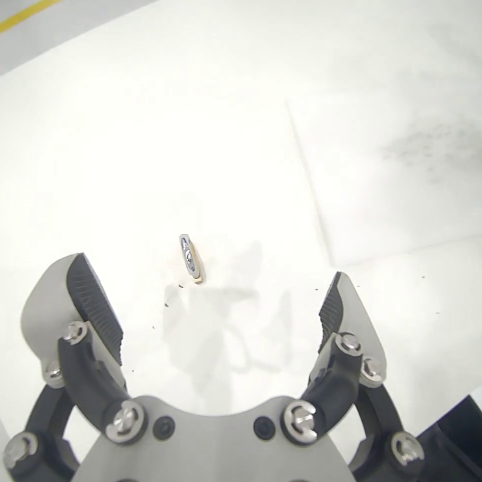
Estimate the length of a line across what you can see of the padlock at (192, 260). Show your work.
Physical span ≈ 5.0 cm
Edges: (183, 233), (200, 283)
Apparent span = √((200 − 183)² + (283 − 233)²) = 53 px
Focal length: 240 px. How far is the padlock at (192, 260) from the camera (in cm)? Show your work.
Distance from the camera = focal length × physical span ÷ apparent span = 240 × 5.0 ÷ 53 = 22.6 cm
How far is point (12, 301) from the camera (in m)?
0.249
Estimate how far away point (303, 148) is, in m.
0.264
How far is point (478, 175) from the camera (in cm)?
26.0
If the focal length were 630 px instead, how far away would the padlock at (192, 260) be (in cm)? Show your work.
Distance from the camera = focal length × physical span ÷ apparent span = 630 × 5.0 ÷ 53 = 59.4 cm
